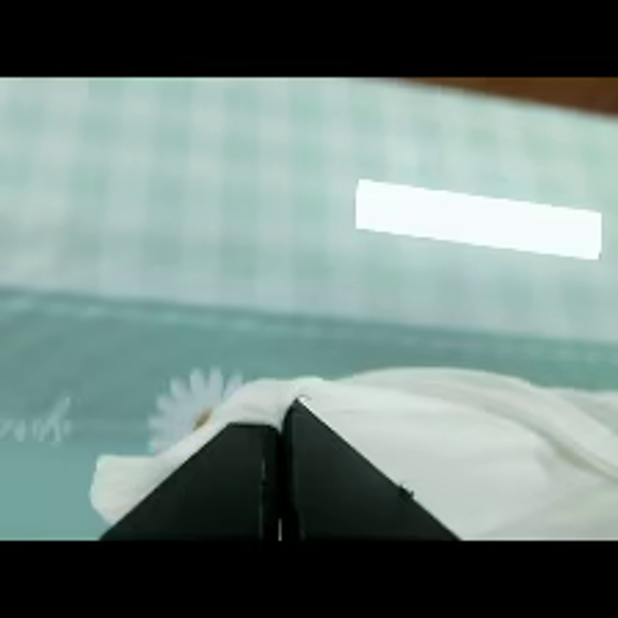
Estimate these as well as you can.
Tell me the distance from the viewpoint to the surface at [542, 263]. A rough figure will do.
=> 29 in, roughly.
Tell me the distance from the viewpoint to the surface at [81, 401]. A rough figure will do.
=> 22 in, roughly.
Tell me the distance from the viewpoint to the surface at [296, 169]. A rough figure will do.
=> 29 in, roughly.
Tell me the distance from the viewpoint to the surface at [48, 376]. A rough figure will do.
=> 22 in, roughly.
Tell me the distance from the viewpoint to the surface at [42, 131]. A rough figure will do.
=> 27 in, roughly.
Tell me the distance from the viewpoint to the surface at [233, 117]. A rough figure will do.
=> 29 in, roughly.
